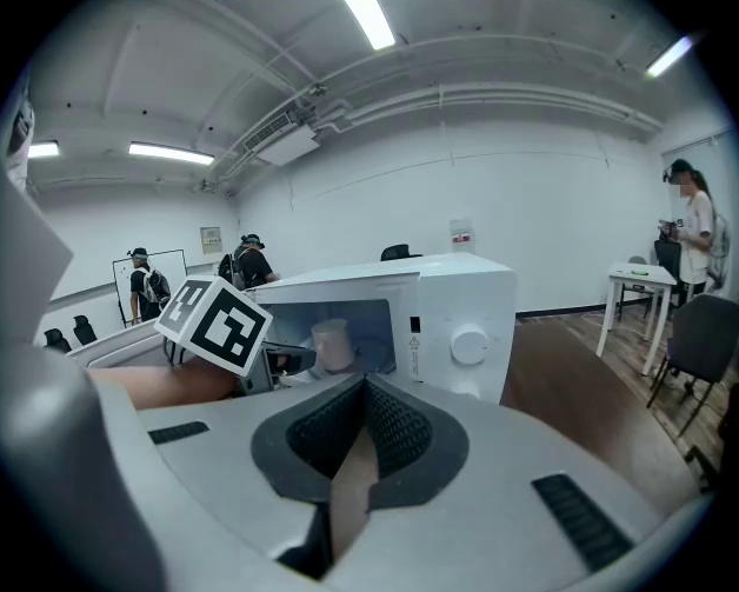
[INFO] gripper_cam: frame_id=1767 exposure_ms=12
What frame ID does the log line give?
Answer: 1767
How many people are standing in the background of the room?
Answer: Three people
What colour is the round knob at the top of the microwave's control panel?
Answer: The knob is white.
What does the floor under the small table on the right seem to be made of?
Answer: It seems to be made of wood or wood-look planks.
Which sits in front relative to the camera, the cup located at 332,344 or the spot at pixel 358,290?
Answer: spot at pixel 358,290
